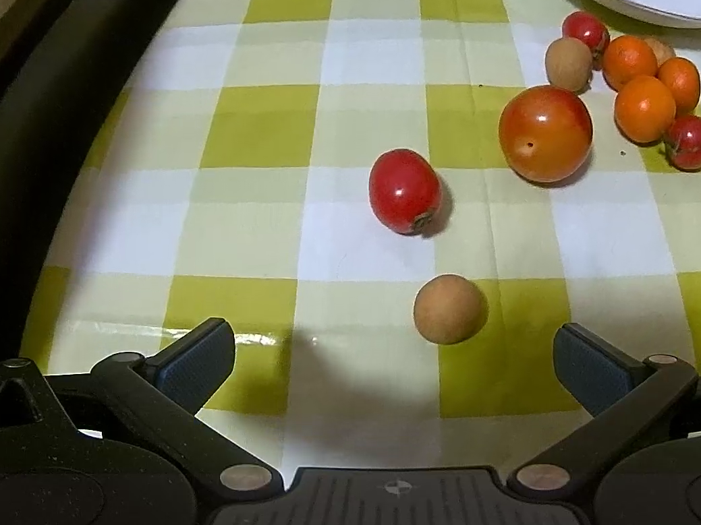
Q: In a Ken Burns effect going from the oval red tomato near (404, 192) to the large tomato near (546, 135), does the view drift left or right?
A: right
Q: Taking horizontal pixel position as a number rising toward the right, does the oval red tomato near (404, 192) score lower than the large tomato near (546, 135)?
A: yes
